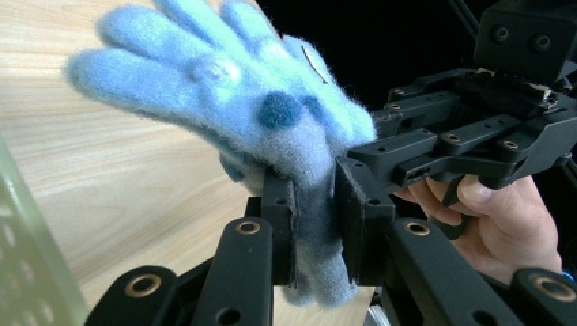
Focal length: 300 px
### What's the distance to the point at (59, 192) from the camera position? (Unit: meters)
roughly 0.185 meters

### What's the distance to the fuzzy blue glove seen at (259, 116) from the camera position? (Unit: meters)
roughly 0.087 meters

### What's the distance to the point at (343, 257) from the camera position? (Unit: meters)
roughly 0.086 meters

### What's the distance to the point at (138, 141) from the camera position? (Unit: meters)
roughly 0.242 meters

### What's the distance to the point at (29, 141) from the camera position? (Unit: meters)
roughly 0.187 meters

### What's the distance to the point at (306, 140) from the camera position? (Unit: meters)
roughly 0.091 meters

